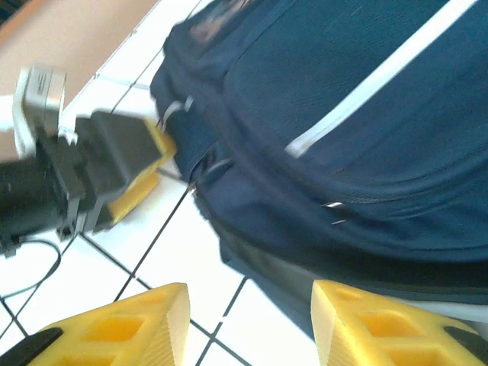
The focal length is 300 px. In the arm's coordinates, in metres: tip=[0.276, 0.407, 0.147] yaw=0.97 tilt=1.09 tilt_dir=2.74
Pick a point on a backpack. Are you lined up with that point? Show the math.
Backpack: pixel (343, 137)
Going straight down, the gripper lands at: (322, 342)
Gap right in the picture ≈ 0.039 m
Gap up in the picture ≈ 0.065 m
Picture right, in the arm's axes = (cos(yaw), sin(yaw)) = (cos(0.97), sin(0.97)) = (0.565, 0.825)
Picture up, in the arm's axes = (-sin(yaw), cos(yaw)) = (-0.825, 0.565)
Move = gap right × picture right + gap up × picture up = 0.039 × (0.565, 0.825) + 0.065 × (-0.825, 0.565) = (-0.032, 0.069) m
Goal = tip + move = (0.276, 0.407) + (-0.032, 0.069) = (0.244, 0.476) m
Length of the move = √((-0.032)² + 0.069²) = 0.076 m
Lined up (within 0.02 m)? 0.076 ≥ 0.02, so no
